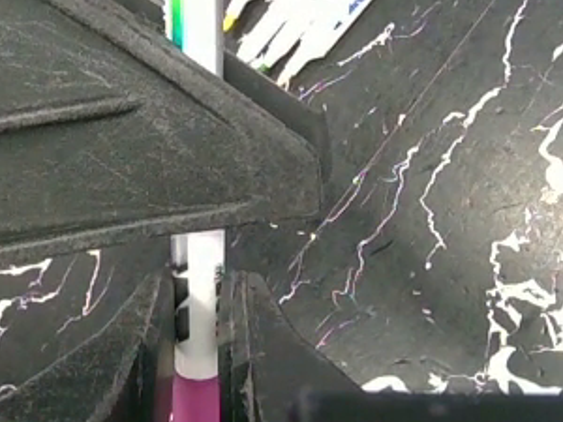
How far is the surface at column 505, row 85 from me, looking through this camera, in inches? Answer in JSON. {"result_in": 11.3}
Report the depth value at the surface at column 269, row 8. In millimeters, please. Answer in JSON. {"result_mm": 321}
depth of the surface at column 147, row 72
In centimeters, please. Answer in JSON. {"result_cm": 12.2}
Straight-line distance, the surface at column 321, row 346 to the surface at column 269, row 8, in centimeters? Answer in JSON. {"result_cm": 14.6}
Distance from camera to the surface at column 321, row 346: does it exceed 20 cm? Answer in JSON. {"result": true}
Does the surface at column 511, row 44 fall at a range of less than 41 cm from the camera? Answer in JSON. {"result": true}
